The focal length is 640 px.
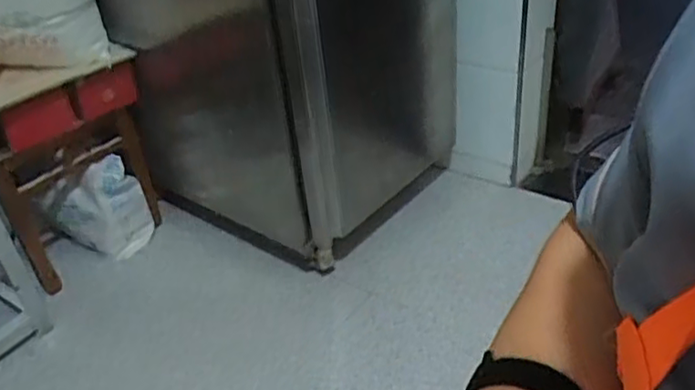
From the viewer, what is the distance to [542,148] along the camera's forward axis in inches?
73.76

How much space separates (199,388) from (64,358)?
0.341 meters

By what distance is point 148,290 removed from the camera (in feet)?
5.637

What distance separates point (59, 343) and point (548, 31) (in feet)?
4.707

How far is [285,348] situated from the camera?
149.1cm

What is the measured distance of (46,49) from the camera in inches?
51.70

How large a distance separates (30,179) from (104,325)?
0.401 meters

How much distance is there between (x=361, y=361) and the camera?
144.2 cm

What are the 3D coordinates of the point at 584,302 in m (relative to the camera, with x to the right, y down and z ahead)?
(0.148, 0.067, 0.400)

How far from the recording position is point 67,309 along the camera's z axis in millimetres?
1575

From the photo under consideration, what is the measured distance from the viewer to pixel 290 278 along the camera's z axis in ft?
5.538

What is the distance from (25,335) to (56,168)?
0.413 m

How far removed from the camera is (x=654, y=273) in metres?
0.264

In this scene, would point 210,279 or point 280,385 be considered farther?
point 210,279

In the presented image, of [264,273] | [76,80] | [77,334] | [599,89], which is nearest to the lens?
[76,80]

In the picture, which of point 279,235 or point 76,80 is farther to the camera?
point 279,235

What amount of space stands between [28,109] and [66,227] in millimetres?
459

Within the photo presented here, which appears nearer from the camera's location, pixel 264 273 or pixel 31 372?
pixel 31 372

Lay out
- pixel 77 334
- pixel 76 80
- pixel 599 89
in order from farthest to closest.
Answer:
pixel 599 89, pixel 77 334, pixel 76 80

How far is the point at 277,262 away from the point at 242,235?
16.2 cm

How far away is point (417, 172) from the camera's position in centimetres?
183.5

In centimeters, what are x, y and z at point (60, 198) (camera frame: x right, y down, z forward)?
(-74.3, 0.8, 166.1)

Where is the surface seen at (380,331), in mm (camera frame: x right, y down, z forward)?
(79, 325, 1526)
